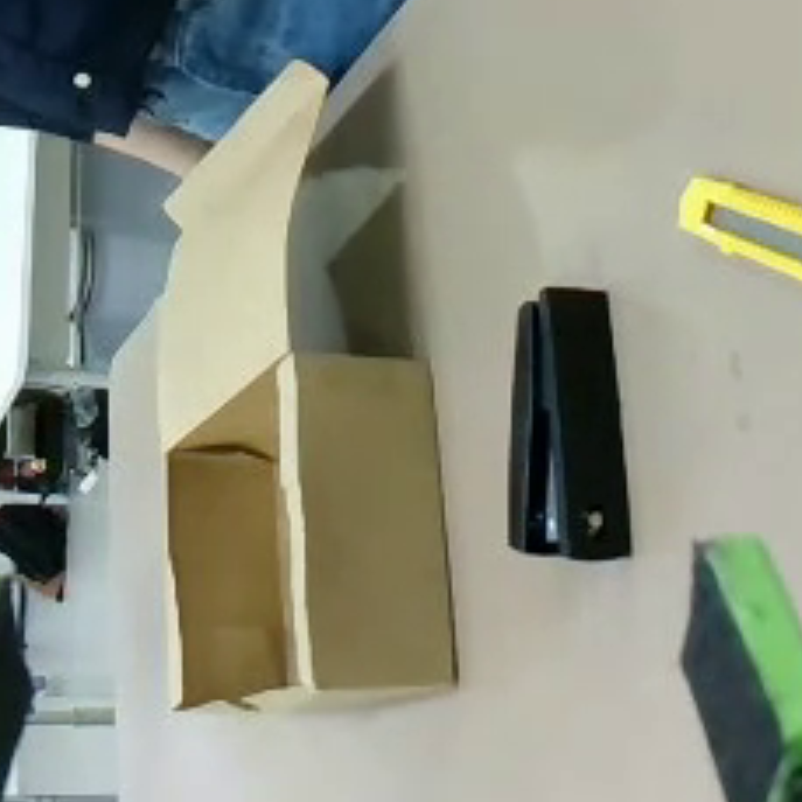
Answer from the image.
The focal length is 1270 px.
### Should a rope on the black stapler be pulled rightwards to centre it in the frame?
no

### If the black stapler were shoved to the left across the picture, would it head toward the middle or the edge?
the middle

